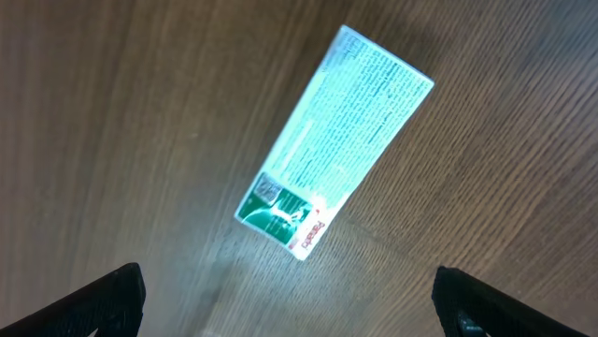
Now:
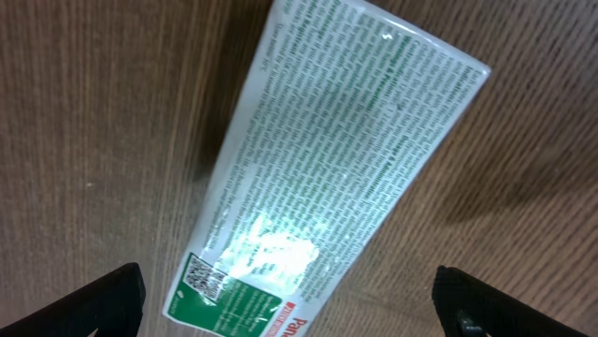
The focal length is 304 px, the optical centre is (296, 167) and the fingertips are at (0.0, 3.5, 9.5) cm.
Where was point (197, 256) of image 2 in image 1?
[267, 174]
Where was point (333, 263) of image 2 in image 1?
[345, 183]
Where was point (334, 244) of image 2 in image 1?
[348, 171]
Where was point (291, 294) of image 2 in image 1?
[318, 203]
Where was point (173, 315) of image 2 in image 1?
[241, 216]
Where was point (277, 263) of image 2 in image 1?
[313, 180]
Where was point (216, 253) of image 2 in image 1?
[279, 172]
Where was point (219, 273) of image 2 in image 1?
[278, 185]
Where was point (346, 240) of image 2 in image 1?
[354, 168]
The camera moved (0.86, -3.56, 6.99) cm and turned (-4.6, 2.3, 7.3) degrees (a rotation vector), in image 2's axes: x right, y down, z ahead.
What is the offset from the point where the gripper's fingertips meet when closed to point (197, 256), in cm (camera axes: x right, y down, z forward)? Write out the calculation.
Same point in image 1: (267, 174)
Lens distortion: small
Corrected for the turn = (267, 174) rotated by (4.6, -2.3, -7.3) degrees = (254, 154)
Parallax in y = 154 - 256 = -102 px
Pixels from centre = 154 - 167 = -13 px
Depth = (focal length × move down - pixels from centre × move ahead) / parallax = (304 × (-3.56) - (-13) × 6.99) / (-102) = (-1082.24 - (-90.87)) / (-102) = -991.37 / (-102) = 9.7 cm
Right of the camera = (x - centre x) × depth / focal length = (197 - 296) × 9.7 / 304 = -3.2 cm
Down from the camera = (y - centre y) × depth / focal length = (256 - 167) × 9.7 / 304 = 2.8 cm
From the fingertips = (right, down, depth) - fingertips = (-3.2, 2.8, 9.7) - (0.0, 3.5, 9.5) = (-3.2, -0.7, 0.2) cm
Between the fingers? maybe
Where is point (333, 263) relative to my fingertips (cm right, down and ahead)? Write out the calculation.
Same point in image 1: (345, 183)
Lens distortion: small
Corrected for the turn = (345, 183) rotated by (4.6, -2.3, -7.3) degrees = (333, 153)
Parallax in y = 153 - 263 = -110 px
Pixels from centre = 153 - 167 = -14 px
Depth = (focal length × move down - pixels from centre × move ahead) / parallax = (304 × (-3.56) - (-14) × 6.99) / (-110) = (-1082.24 - (-97.86)) / (-110) = -984.38 / (-110) = 8.9 cm
Right of the camera = (x - centre x) × depth / focal length = (333 - 296) × 8.9 / 304 = 1.1 cm
Down from the camera = (y - centre y) × depth / focal length = (263 - 167) × 8.9 / 304 = 2.8 cm
From the fingertips = (right, down, depth) - fingertips = (1.1, 2.8, 8.9) - (0.0, 3.5, 9.5) = (1.1, -0.7, -0.6) cm
Between the fingers? yes
